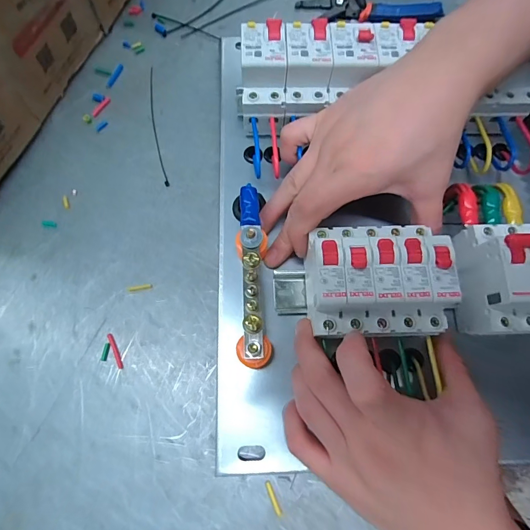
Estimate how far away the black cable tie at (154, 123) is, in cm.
36.3
